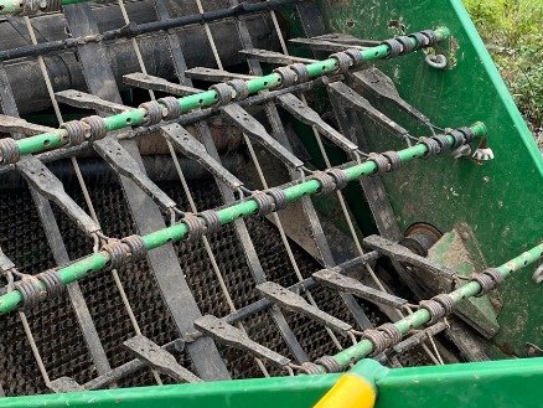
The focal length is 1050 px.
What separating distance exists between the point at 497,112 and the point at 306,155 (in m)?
0.71

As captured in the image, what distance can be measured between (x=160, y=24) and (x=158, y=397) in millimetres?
1977

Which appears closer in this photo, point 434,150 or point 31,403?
point 31,403

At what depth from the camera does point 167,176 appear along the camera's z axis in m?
3.46

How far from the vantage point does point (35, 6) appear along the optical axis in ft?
8.82

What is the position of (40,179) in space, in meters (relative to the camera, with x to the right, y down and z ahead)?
(-0.61, -0.06, 2.76)

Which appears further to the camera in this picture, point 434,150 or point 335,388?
point 434,150

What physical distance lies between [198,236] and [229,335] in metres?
0.27

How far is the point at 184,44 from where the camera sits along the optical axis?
3.53m

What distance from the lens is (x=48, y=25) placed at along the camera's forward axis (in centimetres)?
334

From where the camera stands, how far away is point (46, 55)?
3211mm

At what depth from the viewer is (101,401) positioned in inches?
67.2

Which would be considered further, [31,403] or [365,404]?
[31,403]

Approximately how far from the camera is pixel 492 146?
331cm

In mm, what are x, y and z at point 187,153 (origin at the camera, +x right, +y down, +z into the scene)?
(-247, -150, 3093)

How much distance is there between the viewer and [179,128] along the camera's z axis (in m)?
3.10

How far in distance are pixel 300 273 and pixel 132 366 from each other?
908mm

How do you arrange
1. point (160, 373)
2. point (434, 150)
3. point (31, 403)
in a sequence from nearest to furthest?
1. point (31, 403)
2. point (160, 373)
3. point (434, 150)

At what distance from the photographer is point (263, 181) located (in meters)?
3.43

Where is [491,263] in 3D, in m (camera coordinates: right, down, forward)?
(0.67, 0.18, 3.34)

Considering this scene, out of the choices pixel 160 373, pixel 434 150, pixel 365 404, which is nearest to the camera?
pixel 365 404

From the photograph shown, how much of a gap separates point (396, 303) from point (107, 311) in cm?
84

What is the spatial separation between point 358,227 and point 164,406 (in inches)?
81.6
